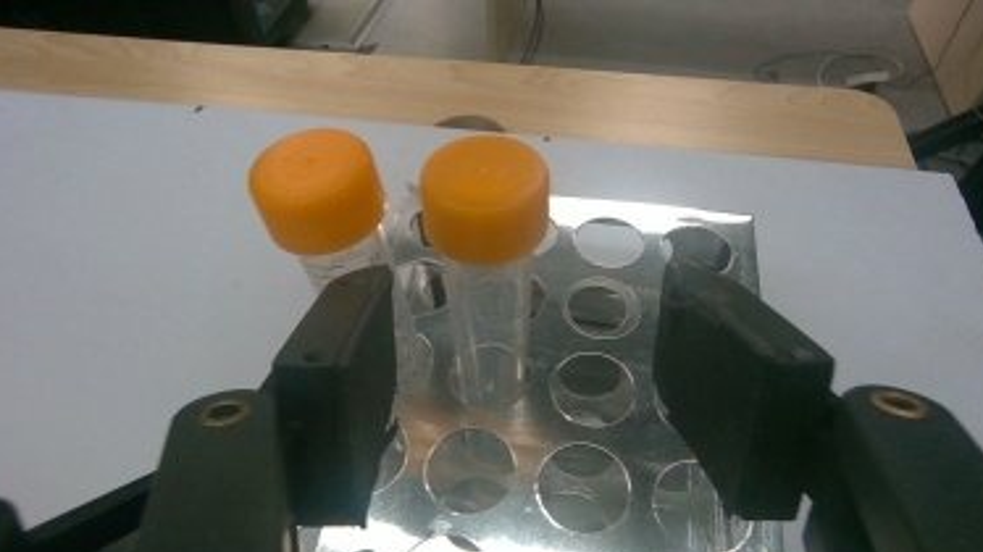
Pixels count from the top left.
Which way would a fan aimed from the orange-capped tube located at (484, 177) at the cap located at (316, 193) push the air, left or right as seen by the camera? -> left
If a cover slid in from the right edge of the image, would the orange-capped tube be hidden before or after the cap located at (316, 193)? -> before
